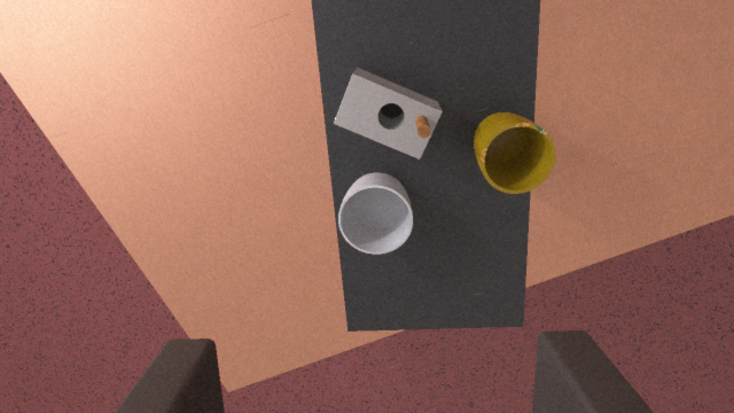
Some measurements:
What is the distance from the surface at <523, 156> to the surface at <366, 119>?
6.3 inches
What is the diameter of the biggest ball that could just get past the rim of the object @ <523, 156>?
2.2 inches
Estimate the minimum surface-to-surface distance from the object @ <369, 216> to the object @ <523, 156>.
2.9 inches
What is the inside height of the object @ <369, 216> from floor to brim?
1.9 inches
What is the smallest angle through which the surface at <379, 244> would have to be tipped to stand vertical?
2 deg
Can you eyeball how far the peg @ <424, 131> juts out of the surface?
1.6 inches
